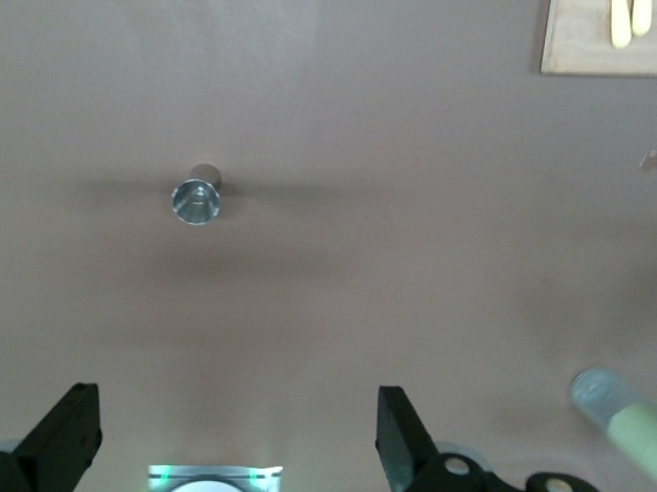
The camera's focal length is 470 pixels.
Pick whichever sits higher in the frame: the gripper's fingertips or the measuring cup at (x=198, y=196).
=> The measuring cup at (x=198, y=196) is higher in the frame.
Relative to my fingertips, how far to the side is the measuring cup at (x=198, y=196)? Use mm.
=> 65mm to the left, more or less.
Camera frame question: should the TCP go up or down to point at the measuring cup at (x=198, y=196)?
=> Up, in its own frame.
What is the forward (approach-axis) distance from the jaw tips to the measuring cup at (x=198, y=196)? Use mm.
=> Close to 331mm.
